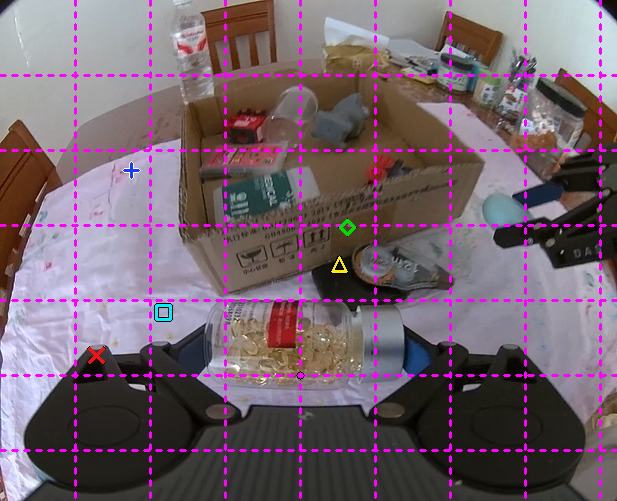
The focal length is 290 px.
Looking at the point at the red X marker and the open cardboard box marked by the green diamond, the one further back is the open cardboard box marked by the green diamond.
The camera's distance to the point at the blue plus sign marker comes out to 33 cm.
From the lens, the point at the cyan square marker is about 22 cm away.
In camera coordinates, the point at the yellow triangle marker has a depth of 23 cm.
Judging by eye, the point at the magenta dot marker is 12 cm from the camera.
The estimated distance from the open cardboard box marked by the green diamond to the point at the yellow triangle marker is 4 cm.
